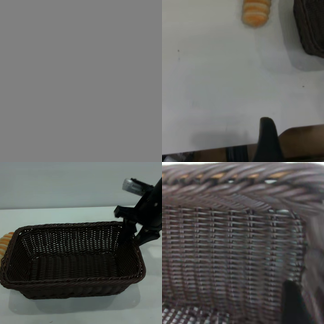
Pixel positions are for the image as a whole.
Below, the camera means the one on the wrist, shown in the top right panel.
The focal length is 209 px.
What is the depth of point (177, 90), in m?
0.477
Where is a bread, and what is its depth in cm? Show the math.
Pixel: (255, 12)
Edges: (242, 13), (269, 13)
Span in the image = 269 - 242 = 27 px
Actual span: about 6.2 cm
Depth = focal length * actual span / span in the image = 209 * 6.2 / 27 = 48.0 cm
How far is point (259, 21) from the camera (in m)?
0.480
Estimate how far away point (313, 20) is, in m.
0.508
